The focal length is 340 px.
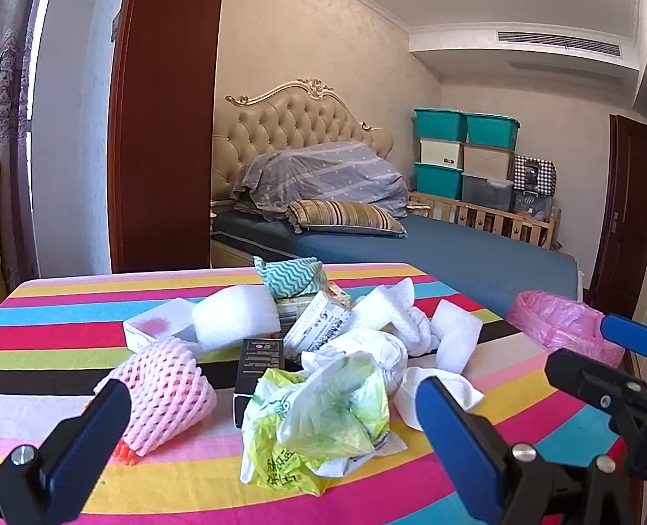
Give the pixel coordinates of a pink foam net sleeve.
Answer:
(163, 397)

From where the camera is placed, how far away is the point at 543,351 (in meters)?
0.423

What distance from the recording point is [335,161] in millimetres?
2147

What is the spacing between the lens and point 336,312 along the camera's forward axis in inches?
13.17

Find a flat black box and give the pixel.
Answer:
(258, 364)

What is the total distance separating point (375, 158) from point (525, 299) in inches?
79.35

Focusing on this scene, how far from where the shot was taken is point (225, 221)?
6.510 ft

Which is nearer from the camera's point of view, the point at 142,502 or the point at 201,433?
the point at 142,502

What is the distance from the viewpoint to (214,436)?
239mm

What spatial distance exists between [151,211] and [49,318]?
1.540ft

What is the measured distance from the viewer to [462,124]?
3325mm

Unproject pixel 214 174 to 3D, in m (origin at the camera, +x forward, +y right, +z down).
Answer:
(2.038, -0.672, -0.563)

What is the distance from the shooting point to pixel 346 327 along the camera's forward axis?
34.9 cm

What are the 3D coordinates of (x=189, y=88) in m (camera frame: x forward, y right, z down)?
(0.763, -0.329, -0.459)

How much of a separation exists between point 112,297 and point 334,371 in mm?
414

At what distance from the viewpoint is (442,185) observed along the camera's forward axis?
3.592 m

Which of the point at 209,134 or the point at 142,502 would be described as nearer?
the point at 142,502

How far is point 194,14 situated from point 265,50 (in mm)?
1766

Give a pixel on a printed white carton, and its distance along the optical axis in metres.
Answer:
(314,325), 0.331 metres

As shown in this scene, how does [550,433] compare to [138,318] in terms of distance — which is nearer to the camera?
[550,433]
